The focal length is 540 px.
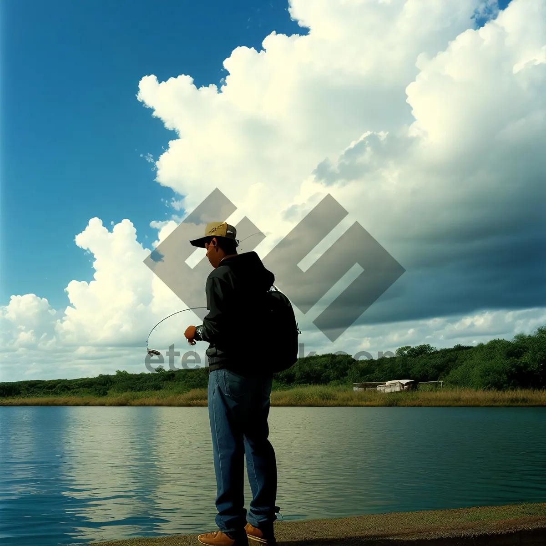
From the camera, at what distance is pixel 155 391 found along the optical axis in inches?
2395

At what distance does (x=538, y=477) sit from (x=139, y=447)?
10.6m

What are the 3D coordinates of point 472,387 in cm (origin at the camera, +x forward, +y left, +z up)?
(4447, -1645, -947)

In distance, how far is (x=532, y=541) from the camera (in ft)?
11.3

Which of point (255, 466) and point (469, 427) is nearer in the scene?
point (255, 466)

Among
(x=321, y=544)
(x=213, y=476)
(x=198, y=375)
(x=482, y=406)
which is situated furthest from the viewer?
(x=198, y=375)

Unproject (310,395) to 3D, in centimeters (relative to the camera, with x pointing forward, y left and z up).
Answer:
(4072, -287, -926)

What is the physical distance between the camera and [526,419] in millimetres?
25156

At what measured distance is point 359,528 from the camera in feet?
12.0

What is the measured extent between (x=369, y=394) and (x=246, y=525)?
1512 inches

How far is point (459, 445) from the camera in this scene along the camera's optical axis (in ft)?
47.9

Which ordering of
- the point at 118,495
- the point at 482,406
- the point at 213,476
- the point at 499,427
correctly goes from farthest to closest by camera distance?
1. the point at 482,406
2. the point at 499,427
3. the point at 213,476
4. the point at 118,495

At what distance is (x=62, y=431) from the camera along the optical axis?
23.5m

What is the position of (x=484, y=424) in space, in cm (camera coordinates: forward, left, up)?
(2236, -876, -629)

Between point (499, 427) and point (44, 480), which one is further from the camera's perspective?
point (499, 427)

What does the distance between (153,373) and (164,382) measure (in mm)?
4326

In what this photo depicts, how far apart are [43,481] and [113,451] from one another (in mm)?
4771

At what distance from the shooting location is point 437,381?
55.6 m

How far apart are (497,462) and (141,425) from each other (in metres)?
18.4

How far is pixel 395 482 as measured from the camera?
874 centimetres

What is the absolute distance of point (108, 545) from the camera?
3.39m

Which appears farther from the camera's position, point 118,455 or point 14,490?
point 118,455

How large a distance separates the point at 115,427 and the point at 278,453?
14029 millimetres
